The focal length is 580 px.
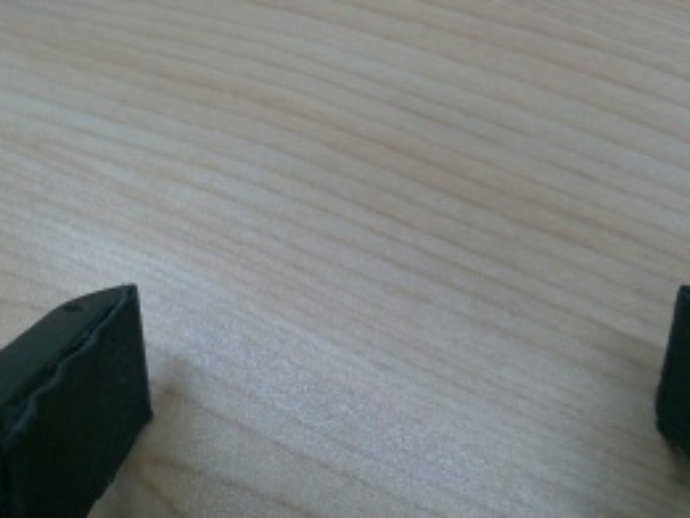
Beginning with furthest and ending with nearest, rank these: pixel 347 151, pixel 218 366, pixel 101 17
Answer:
pixel 101 17
pixel 347 151
pixel 218 366

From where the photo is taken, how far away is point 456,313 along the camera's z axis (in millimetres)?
105

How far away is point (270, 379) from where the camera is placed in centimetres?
10.0

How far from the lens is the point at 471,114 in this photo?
0.127 meters

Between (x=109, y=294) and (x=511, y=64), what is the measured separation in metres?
0.103

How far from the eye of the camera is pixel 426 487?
91mm

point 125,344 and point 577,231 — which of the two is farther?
point 577,231

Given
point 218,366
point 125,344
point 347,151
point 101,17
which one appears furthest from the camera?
point 101,17

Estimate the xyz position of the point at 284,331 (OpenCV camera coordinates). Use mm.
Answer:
(-11, 13, 104)

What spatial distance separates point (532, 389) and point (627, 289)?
0.028 meters

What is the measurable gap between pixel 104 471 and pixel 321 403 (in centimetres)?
3.6

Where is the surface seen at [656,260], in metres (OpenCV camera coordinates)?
(0.060, 0.000, 0.109)

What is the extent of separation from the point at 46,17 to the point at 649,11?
0.150 m

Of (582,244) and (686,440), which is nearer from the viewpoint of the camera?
(686,440)

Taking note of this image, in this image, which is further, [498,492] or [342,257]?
[342,257]

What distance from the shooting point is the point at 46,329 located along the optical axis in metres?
0.070

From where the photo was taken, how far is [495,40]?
13.8 centimetres

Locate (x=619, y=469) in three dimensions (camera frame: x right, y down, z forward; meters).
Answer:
(0.045, 0.034, 0.092)

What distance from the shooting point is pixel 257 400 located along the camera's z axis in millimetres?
98

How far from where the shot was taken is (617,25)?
0.460ft

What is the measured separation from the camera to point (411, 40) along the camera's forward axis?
0.454 ft

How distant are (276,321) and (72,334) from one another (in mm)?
41

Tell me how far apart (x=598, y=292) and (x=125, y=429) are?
8.4 cm
